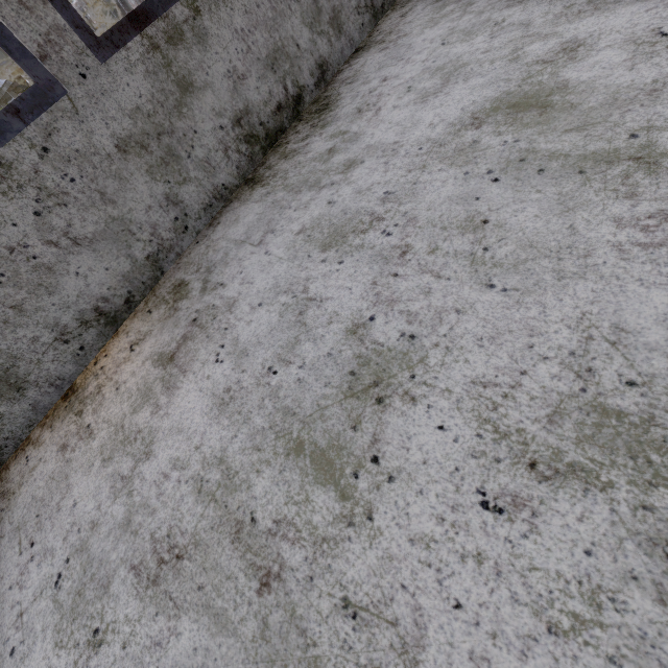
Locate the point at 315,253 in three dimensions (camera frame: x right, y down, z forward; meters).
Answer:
(-0.08, -0.34, 1.40)

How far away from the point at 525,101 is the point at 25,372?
8.14ft

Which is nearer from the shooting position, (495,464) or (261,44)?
(495,464)

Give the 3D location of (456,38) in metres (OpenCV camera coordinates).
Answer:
(0.70, -1.69, 1.91)

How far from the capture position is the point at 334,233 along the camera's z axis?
142 cm

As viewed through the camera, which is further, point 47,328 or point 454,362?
point 47,328

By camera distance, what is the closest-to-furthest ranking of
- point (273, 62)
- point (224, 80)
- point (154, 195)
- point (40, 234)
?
point (40, 234) < point (154, 195) < point (224, 80) < point (273, 62)

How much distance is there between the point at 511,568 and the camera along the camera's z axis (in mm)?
612

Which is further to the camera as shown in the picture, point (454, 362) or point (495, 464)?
point (454, 362)

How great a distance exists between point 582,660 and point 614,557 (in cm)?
16

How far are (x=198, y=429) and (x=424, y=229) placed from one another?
1056 mm

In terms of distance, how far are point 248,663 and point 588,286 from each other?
1.16m

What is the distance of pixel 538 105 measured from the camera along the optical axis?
50.3 inches

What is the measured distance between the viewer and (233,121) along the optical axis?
6.63 ft

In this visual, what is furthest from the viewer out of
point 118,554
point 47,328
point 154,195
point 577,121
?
point 154,195

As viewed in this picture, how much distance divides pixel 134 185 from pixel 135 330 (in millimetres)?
745

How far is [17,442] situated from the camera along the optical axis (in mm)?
1609

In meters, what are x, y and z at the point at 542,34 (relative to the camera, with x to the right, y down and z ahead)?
(0.96, -1.37, 1.53)

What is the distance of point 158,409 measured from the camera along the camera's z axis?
4.28ft

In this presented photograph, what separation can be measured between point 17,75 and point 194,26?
132 feet

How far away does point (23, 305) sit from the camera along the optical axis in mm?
1507

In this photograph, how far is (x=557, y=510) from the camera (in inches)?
24.7

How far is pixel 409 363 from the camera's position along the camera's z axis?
0.93m
